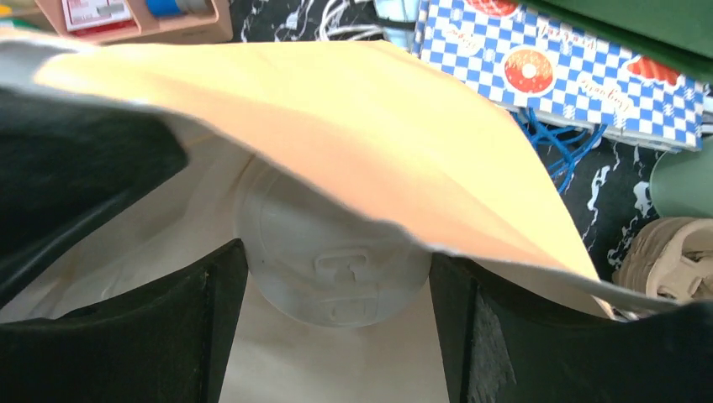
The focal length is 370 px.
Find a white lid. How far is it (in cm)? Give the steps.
Pixel: (340, 269)
Edge pixels: (237, 219), (408, 303)
Apparent size = √((408 − 237)² + (303 − 219)²) = 191 px
Physical size ≈ 7.5 cm
Depth = focal length × physical size / apparent size = 370 × 7.5 / 191 = 14.5 cm
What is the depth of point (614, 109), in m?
0.331
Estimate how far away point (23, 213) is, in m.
0.061
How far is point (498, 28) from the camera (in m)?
0.335
